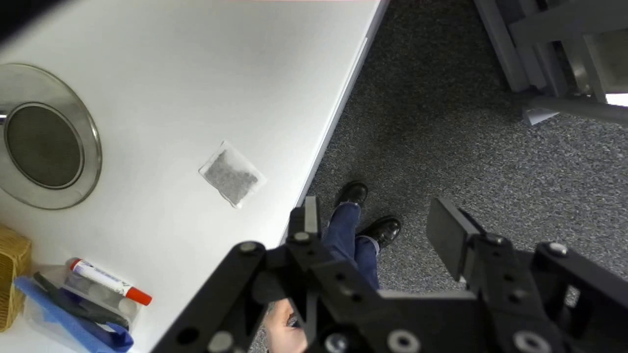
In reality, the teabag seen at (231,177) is 76 millimetres wide.
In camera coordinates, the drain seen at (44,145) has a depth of 525 millimetres.
